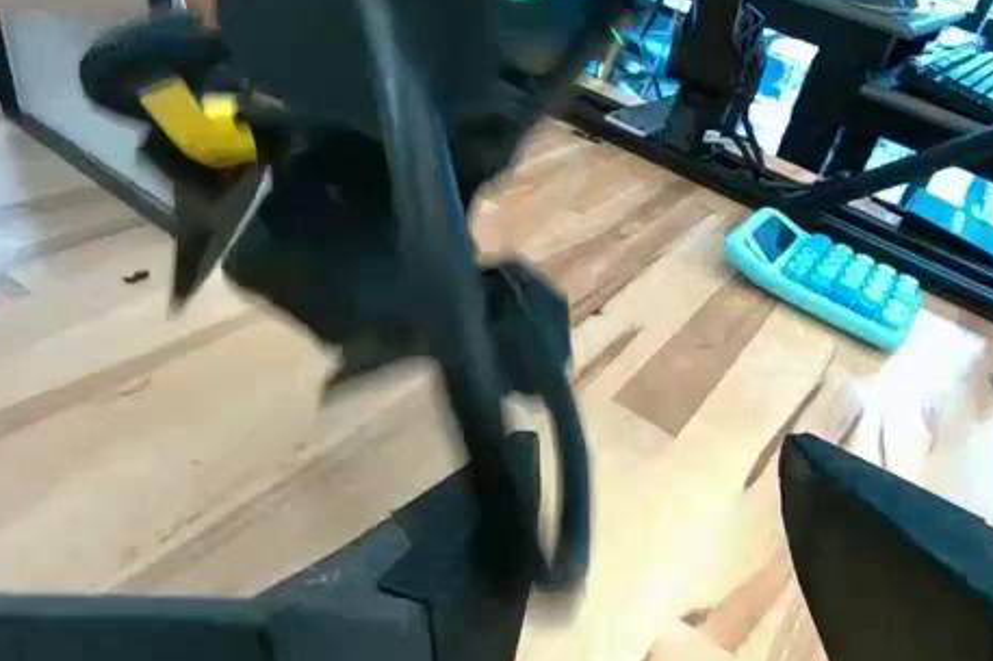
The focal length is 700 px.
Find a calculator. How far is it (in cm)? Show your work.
Pixel: (850, 289)
Edge pixels: (731, 232), (911, 319)
Apparent size = sqrt((911 - 731)^2 + (319 - 232)^2) = 200 px
True size: about 15.3 cm
Distance = focal length * true size / apparent size = 700 * 15.3 / 200 = 53.5 cm
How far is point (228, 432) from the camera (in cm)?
32.3
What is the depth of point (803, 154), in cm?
116.3
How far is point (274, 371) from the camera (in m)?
0.361
